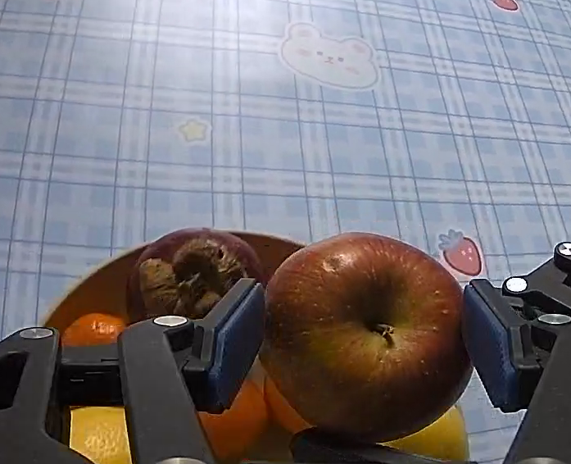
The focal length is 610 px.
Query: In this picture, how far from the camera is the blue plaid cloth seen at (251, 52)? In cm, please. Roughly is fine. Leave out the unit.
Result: 36
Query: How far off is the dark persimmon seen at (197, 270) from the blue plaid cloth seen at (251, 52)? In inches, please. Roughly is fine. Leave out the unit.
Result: 7
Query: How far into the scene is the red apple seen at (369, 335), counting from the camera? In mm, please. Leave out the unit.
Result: 147
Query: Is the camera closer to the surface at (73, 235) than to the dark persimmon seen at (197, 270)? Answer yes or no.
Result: No
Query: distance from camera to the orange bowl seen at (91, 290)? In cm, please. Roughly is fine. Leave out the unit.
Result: 25
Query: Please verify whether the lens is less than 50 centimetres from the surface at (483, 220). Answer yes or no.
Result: Yes
